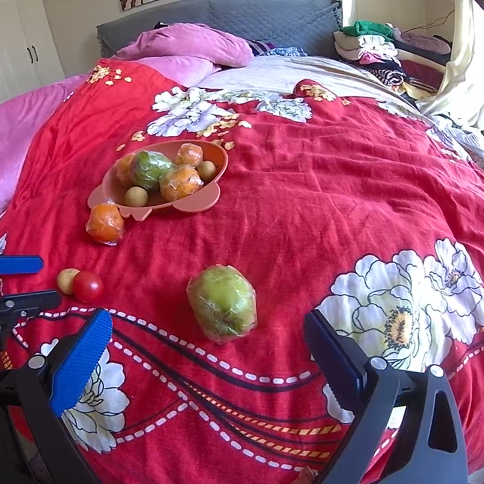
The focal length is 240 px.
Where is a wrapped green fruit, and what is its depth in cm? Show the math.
Position in the image: (222, 302)
Edge pixels: (195, 315), (253, 289)
Size in pixels = √((253 - 195)² + (315 - 289)²) = 64 px
Real size ≈ 3.9 cm
Distance from the camera = focal length · real size / size in pixels = 240 · 3.9 / 64 = 14.6 cm
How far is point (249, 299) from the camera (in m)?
0.138
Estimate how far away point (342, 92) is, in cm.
51.2
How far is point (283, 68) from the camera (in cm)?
80.7
